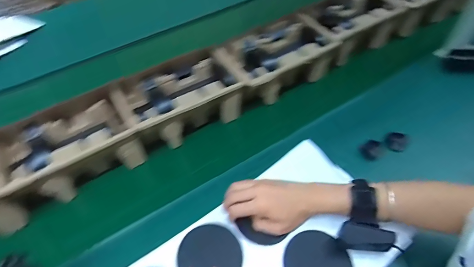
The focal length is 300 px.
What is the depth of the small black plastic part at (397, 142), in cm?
57.8
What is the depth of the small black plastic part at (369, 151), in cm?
56.1
